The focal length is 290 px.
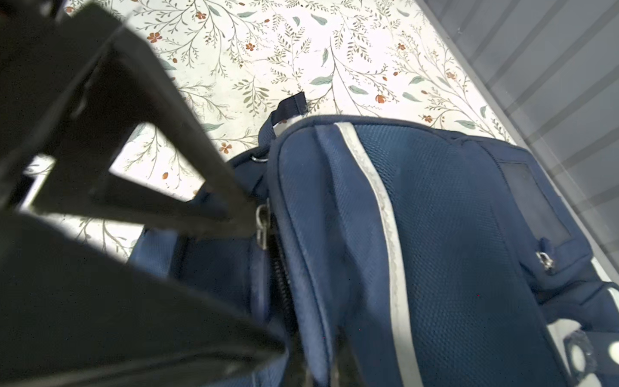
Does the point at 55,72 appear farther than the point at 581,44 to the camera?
No

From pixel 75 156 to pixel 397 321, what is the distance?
0.410ft

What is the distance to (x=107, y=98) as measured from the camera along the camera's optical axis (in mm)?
88

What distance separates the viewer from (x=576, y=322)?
0.201 meters

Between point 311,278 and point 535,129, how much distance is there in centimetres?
49.6

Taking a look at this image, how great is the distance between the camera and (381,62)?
445mm

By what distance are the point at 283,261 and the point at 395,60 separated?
0.439m

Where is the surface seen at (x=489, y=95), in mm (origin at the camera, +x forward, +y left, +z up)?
(466, -303, 155)

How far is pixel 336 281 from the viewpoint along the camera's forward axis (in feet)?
0.339

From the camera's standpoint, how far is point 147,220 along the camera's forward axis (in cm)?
11.7

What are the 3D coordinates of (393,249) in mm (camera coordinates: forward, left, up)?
(126, -37, -22)

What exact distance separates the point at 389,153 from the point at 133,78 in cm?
11.6

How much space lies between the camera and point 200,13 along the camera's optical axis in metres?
0.431

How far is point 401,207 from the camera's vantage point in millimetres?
140

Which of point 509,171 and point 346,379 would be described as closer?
point 346,379

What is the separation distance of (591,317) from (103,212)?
0.310 m

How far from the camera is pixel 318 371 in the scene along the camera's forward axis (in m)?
0.077

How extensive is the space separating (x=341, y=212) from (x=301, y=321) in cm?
4.8

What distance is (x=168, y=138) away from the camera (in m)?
0.098

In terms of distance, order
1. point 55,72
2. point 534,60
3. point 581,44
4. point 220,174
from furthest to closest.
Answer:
point 534,60
point 581,44
point 220,174
point 55,72

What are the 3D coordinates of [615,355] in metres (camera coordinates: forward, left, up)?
(0.184, -0.200, -0.099)

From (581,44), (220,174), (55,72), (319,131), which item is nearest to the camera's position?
(55,72)
